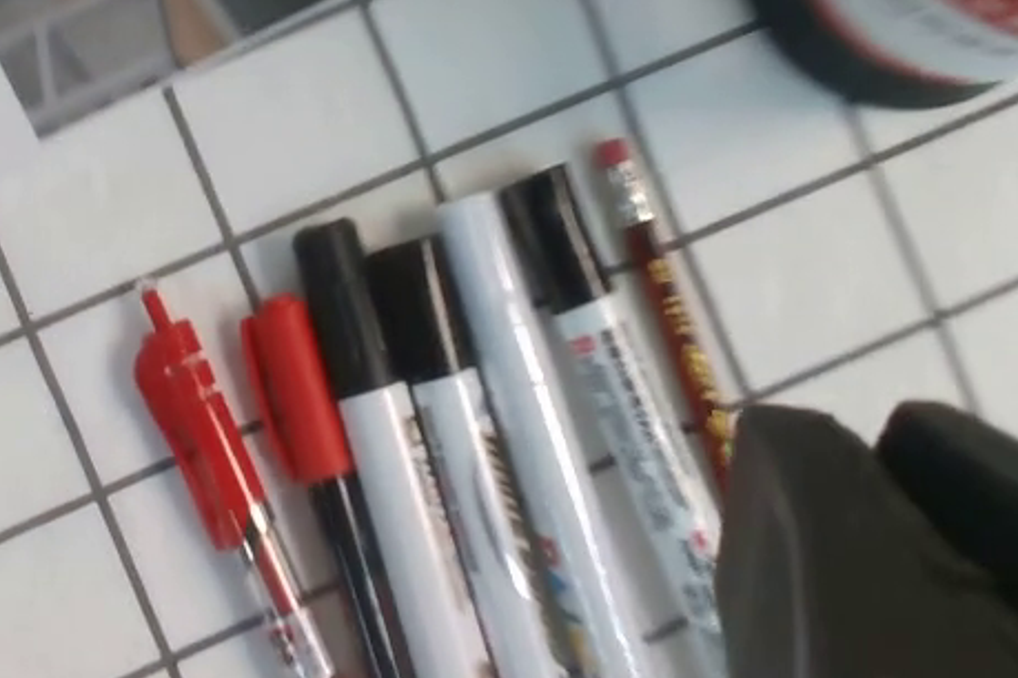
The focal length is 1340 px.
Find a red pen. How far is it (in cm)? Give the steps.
Location: (187, 406)
Edge pixels: (208, 536), (266, 509)
Apparent size = sqrt((266 - 208)^2 + (536 - 509)^2) = 64 px
True size: about 1.4 cm
Distance from the camera = focal length * true size / apparent size = 1340 * 1.4 / 64 = 29.3 cm
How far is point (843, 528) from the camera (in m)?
0.079
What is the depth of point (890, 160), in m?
0.315
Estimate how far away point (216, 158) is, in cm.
29.9
